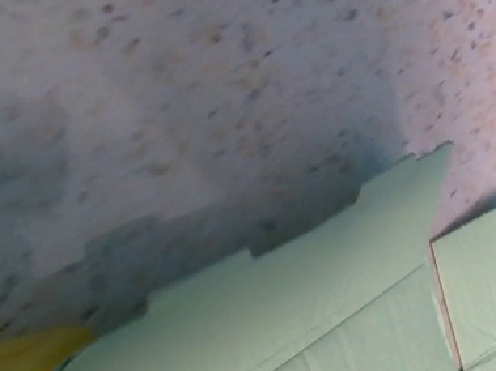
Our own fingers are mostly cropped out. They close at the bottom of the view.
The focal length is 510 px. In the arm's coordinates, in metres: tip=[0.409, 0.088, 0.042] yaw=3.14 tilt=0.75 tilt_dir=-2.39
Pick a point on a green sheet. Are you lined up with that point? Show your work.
Green sheet: pixel (316, 366)
Going straight down, the gripper lands at: (251, 325)
Gap right in the picture ≈ 0.020 m
Gap up in the picture ≈ -0.014 m
Picture right, in the arm's axes = (cos(yaw), sin(yaw)) = (cos(3.14), sin(3.14)) = (-1.000, 0.002)
Picture up, in the arm's axes = (-sin(yaw), cos(yaw)) = (-0.002, -1.000)
Move = gap right * picture right + gap up * picture up = 0.020 * (-1.000, 0.002) + (-0.014) * (-0.002, -1.000) = (-0.020, 0.014) m
Target = tip + move = (0.409, 0.088) + (-0.020, 0.014) = (0.389, 0.102) m
Length of the move = sqrt((-0.020)^2 + 0.014^2) = 0.024 m
Lined up (within 0.02 m)? 0.024 >= 0.02, so no
